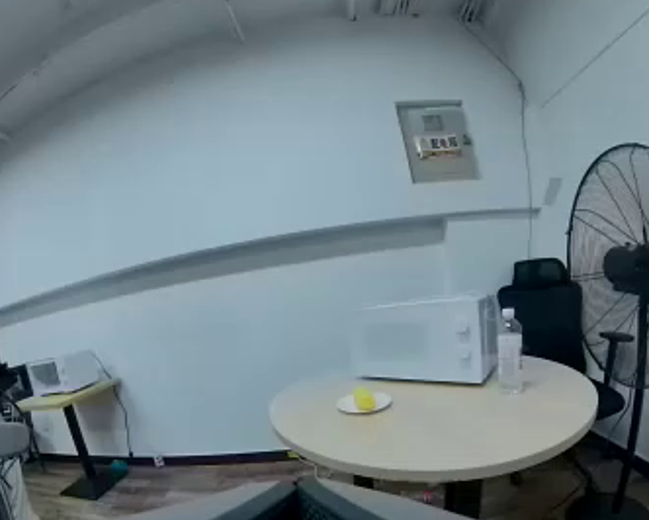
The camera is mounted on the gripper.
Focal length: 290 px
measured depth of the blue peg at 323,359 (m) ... not found
